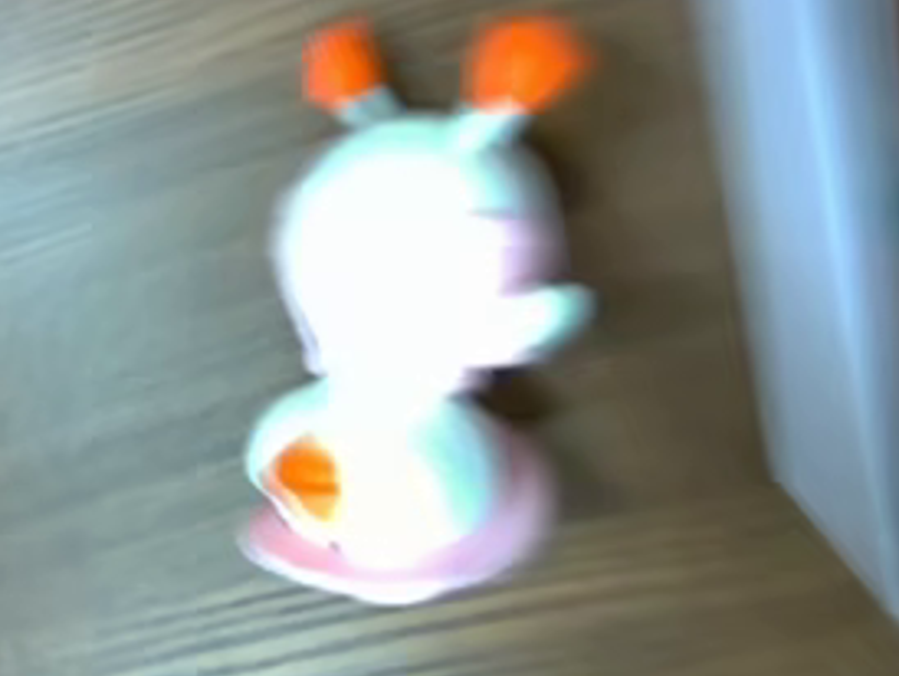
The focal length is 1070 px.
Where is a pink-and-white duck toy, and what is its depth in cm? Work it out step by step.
Pixel: (405, 487)
Edge pixels: (389, 601), (453, 113)
Apparent size = √((453 - 389)² + (601 - 113)²) = 492 px
Actual size ≈ 9.8 cm
Depth = focal length × actual size / apparent size = 1070 × 9.8 / 492 = 21.3 cm
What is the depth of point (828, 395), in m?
0.20
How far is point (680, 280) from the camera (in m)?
0.25
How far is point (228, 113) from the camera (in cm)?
24.0
